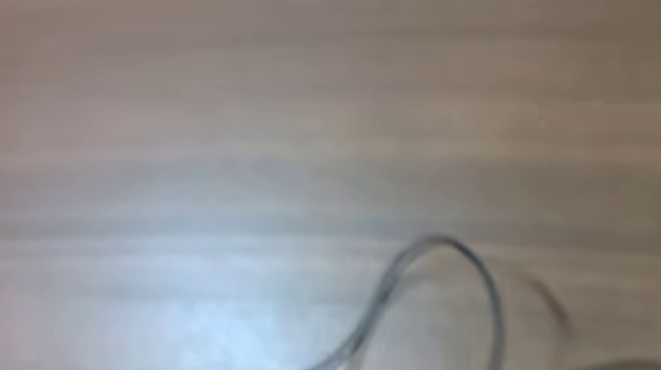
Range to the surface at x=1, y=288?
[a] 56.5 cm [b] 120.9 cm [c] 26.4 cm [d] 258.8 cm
[a]
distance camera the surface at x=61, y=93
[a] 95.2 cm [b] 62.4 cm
[b]
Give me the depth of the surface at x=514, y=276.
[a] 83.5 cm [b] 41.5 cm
[b]
